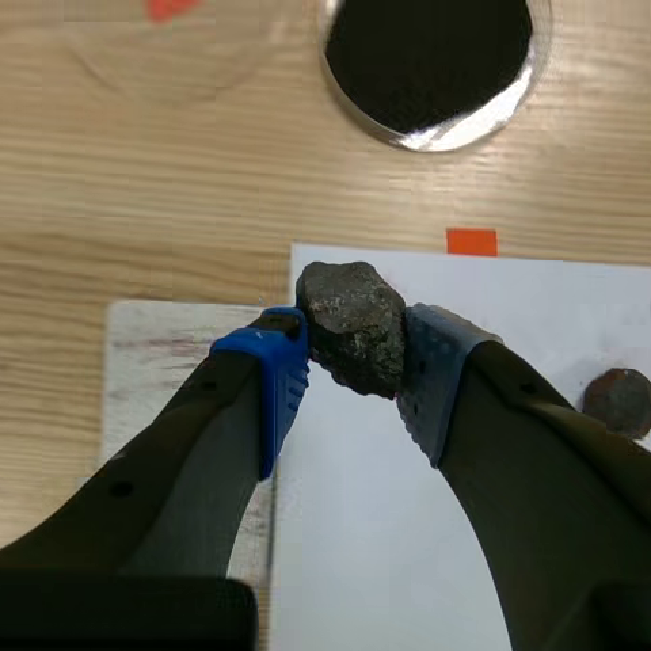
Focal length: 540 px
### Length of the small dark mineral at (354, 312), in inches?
1.4

